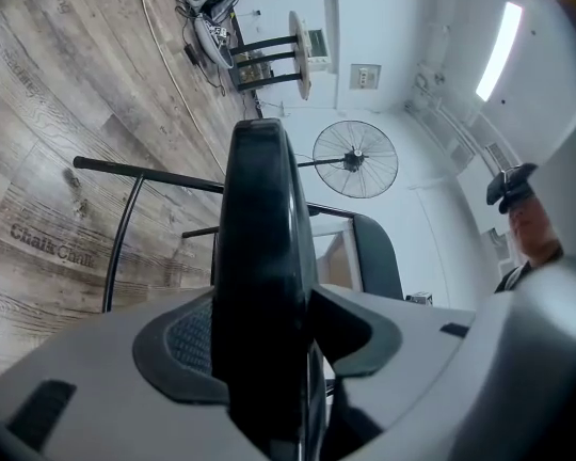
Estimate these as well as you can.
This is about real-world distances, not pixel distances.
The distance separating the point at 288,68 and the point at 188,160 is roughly 100.0 inches.
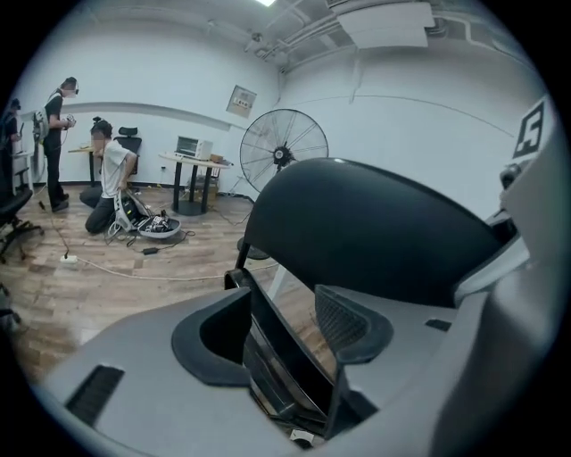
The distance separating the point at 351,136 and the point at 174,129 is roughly 115.8 inches.
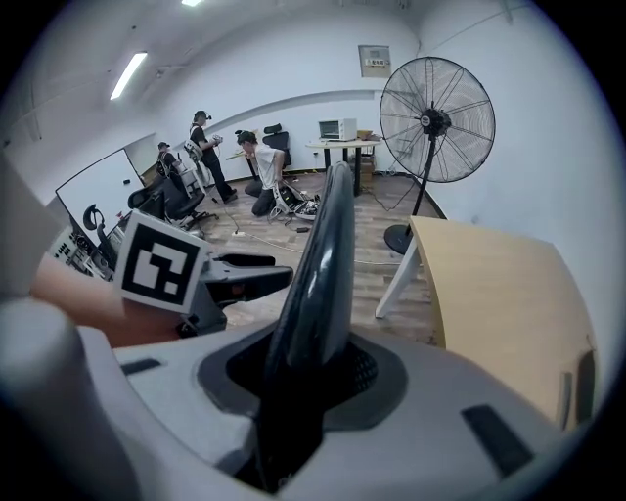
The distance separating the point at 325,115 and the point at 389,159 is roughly 57.3 inches.
